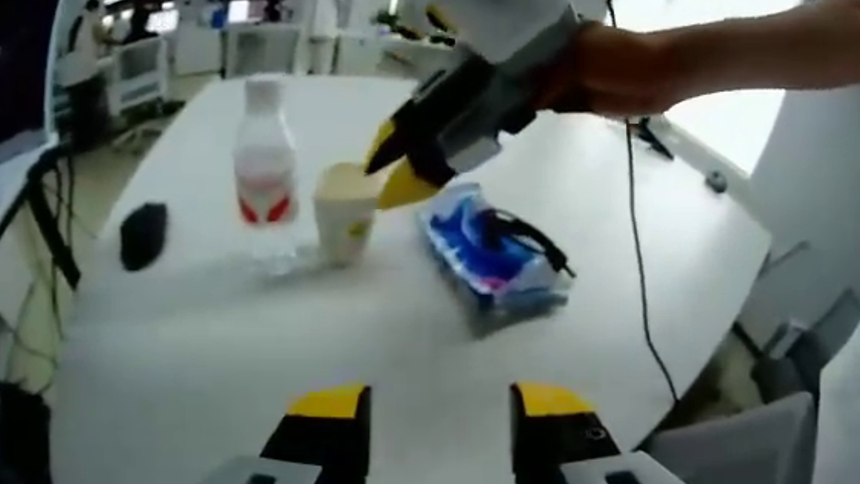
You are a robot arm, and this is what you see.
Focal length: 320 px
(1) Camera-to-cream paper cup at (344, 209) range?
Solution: 26.3 cm.
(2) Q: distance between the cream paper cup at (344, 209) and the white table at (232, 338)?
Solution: 14.5 cm.
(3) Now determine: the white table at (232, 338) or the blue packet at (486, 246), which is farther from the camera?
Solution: The blue packet.
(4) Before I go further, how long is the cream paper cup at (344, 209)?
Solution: 10.1 cm.
